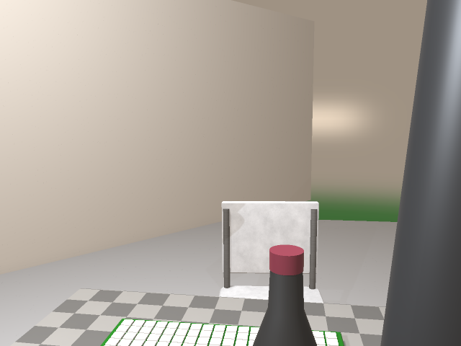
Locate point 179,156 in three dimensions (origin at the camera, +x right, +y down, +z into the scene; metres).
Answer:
(-0.533, -0.170, 4.178)

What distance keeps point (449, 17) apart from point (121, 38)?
3815mm

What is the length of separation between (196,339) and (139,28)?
11.830ft

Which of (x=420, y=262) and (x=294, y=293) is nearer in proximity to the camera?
(x=420, y=262)

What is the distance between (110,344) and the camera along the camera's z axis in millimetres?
584

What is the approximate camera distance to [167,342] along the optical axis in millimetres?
587

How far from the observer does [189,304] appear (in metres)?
0.743

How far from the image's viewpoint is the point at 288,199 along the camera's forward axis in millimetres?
5465

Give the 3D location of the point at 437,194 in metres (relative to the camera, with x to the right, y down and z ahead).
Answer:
(0.079, 0.008, 0.151)

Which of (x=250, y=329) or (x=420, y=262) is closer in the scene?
(x=420, y=262)

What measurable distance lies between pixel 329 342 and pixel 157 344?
0.829 feet

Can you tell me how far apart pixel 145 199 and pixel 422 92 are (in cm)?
391.7

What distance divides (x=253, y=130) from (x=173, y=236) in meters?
1.644

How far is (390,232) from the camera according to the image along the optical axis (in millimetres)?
4175

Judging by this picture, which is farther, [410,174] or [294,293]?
[294,293]

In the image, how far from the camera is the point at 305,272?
5.776 ft

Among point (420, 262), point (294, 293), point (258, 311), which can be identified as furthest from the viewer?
point (258, 311)

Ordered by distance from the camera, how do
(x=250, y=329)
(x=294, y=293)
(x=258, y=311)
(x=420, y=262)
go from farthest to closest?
(x=258, y=311), (x=250, y=329), (x=294, y=293), (x=420, y=262)

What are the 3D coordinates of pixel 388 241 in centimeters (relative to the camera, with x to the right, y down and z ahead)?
(154.5, 66.5, 388.9)

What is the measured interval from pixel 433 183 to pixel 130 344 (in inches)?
21.44

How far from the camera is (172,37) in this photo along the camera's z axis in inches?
156.53

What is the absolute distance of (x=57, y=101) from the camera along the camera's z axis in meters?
3.301

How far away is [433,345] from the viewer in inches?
6.16
